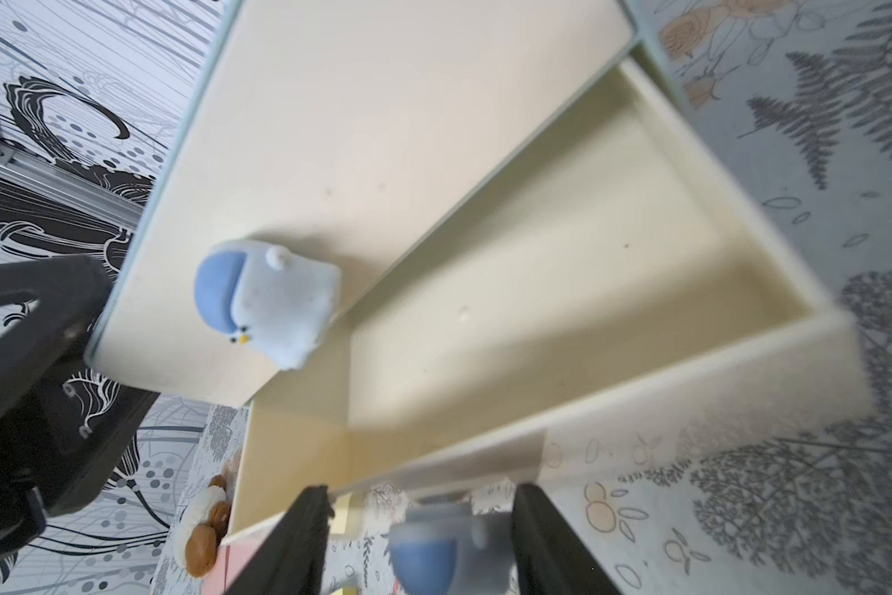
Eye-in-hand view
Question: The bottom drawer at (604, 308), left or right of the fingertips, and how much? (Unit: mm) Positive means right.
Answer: 52

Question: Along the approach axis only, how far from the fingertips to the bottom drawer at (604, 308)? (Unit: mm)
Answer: 33

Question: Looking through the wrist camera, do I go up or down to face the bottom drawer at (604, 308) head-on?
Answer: up

